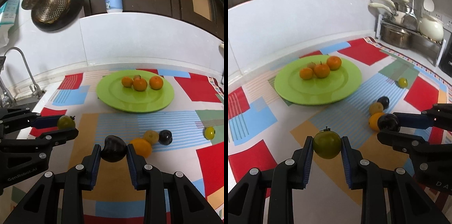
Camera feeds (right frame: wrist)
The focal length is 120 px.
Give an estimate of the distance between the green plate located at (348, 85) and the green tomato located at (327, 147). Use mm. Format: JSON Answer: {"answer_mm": 190}
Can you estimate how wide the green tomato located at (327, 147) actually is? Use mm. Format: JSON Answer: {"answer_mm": 30}
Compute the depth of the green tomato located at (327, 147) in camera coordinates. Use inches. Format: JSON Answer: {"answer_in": 4.2}
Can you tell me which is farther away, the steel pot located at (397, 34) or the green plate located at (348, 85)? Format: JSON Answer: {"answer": "steel pot"}
